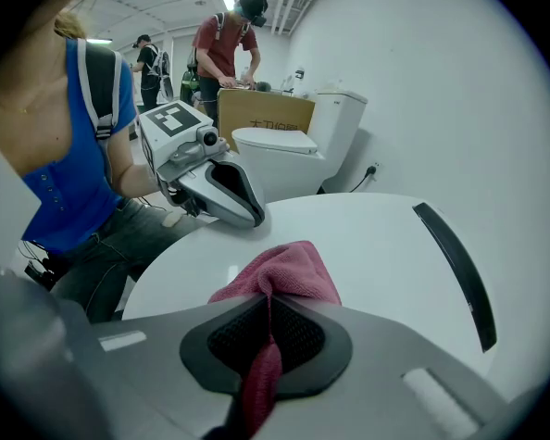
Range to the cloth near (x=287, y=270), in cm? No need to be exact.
The cloth near (x=287, y=270) sits about 11 cm away.
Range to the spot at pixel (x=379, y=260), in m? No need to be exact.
Roughly 0.15 m.
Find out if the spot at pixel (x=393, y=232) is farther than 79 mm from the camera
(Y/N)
Y
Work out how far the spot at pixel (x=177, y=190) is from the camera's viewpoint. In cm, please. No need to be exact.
16 cm from the camera.
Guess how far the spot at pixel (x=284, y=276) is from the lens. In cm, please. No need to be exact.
10 cm, roughly.
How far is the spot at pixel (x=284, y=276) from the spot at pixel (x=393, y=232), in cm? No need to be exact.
Straight line: 19 cm.
